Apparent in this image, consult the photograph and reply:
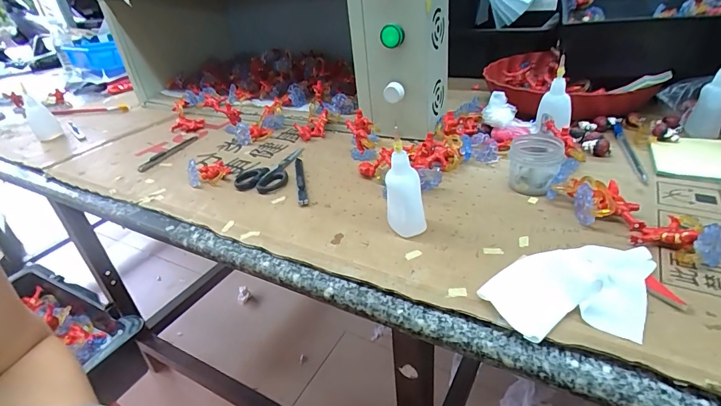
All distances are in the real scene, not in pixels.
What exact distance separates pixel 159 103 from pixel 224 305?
77.5 centimetres

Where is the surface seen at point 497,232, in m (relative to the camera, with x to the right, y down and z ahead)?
(0.125, 0.027, 0.362)

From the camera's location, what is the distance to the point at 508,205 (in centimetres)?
40.5

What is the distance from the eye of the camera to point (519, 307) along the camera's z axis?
11.05 inches

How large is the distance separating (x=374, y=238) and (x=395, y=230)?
2.2cm

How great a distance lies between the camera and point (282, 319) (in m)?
1.32

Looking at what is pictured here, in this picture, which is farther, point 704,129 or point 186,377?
point 186,377

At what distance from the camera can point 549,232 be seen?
358 millimetres

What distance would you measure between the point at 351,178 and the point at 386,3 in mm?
256

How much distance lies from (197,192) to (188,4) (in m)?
0.63

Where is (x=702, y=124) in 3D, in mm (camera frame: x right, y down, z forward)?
(406, -93, 471)

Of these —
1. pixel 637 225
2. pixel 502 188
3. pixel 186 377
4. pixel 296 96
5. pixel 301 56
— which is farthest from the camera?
pixel 186 377

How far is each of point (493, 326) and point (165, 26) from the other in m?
0.96

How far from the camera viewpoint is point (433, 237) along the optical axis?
36.7 cm

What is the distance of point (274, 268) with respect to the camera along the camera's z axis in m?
0.37

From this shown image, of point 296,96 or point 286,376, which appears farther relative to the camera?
point 286,376

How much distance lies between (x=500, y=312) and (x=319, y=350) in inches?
39.48

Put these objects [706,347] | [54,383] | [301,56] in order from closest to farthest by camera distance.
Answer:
[706,347] < [54,383] < [301,56]

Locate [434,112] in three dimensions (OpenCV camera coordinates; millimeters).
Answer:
(110, -133, 584)

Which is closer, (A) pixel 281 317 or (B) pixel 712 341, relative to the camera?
(B) pixel 712 341

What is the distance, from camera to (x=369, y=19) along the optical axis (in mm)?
551

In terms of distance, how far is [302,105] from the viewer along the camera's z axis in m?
0.71

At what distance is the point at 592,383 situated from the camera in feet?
0.80
